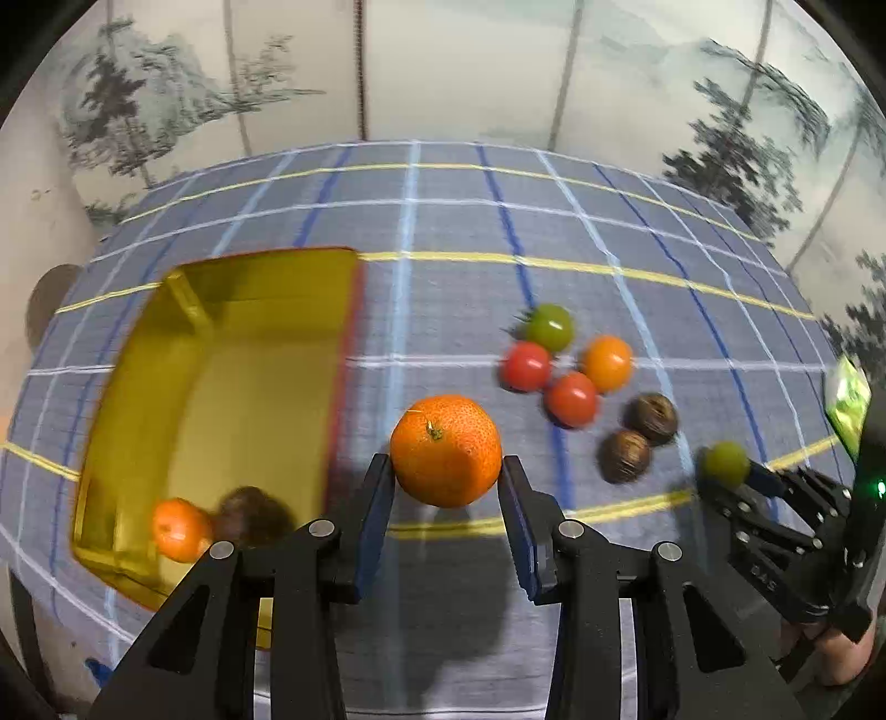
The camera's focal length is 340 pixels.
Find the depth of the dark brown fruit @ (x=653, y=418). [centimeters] 18.6
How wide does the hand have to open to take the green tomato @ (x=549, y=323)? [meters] 0.034
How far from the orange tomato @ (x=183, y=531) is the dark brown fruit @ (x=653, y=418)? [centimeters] 28.4
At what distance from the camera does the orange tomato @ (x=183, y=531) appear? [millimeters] 127
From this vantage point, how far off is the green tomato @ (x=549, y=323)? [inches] 8.3
